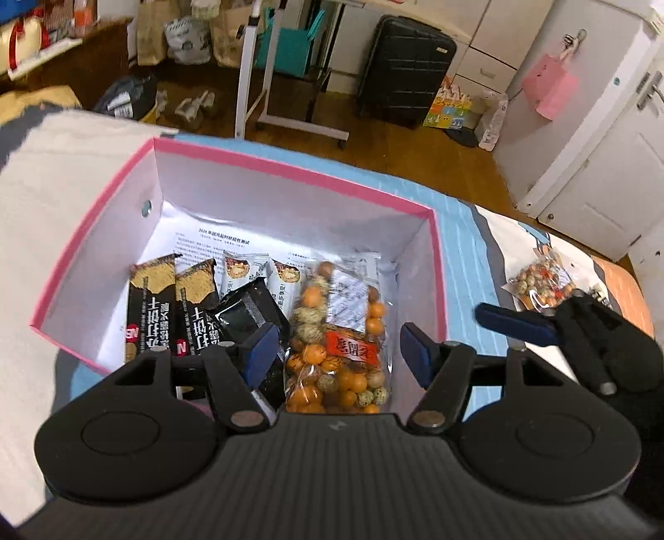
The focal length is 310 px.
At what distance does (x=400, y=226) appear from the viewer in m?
0.301

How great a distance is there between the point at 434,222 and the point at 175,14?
143.2cm

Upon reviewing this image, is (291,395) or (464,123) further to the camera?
(464,123)

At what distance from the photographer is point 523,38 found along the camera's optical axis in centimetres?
109.3

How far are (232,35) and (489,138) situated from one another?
1.410 metres

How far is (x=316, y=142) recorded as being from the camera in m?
1.184

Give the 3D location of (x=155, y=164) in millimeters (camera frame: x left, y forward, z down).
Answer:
(179, 261, -91)

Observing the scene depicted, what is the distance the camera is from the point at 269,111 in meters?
1.169

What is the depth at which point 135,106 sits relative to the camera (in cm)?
66.9

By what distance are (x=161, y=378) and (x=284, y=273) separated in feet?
0.736

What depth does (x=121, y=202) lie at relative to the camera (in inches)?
8.79

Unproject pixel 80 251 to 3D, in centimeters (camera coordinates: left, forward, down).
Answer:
(19.3, 17.6, -0.4)

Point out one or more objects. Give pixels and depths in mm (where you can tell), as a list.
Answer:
- nut bag (338, 345): 243 mm
- box (291, 164)

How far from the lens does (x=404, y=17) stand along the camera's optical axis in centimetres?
103.9

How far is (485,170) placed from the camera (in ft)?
4.679

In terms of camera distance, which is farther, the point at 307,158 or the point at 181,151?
the point at 307,158

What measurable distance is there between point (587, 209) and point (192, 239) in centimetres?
165.4

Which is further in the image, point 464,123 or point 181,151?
point 464,123
